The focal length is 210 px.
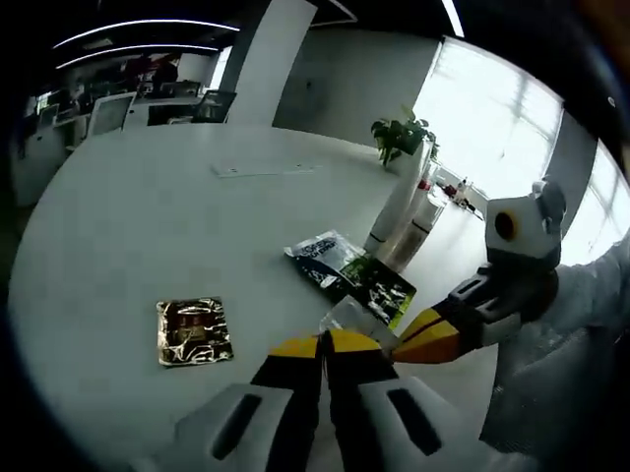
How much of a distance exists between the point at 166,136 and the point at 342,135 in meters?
2.54

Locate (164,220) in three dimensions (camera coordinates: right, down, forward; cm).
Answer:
(-20.3, -2.0, 21.8)

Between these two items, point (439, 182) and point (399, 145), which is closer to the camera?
point (399, 145)

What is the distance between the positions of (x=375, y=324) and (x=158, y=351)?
0.561 feet

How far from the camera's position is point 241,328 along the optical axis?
15.6 centimetres

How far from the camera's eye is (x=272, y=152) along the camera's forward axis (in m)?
0.58

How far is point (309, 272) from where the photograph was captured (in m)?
0.23

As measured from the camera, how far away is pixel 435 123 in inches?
74.67

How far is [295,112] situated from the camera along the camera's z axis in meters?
2.96

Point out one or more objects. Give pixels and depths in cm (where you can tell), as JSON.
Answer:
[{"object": "green-and-black packet", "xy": [382, 286], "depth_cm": 25.3}, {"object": "white table", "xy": [148, 216], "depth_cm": 21.1}, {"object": "blue-and-white packet", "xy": [322, 255], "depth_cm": 26.7}, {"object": "gold sachet", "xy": [194, 331], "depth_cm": 13.4}, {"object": "potted plant", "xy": [399, 134], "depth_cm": 86.0}, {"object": "small clear sachet", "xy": [353, 318]}]

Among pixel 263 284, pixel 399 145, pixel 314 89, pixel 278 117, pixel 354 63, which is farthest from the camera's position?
pixel 278 117

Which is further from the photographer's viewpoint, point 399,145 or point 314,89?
point 314,89

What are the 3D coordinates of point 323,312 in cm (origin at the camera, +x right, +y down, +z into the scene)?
(0.4, 7.6, 19.9)

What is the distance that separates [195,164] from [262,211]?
0.22 meters

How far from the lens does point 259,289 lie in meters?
0.20

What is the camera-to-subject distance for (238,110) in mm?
2198

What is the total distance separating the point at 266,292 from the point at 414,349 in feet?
0.47

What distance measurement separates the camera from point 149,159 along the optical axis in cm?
32.9
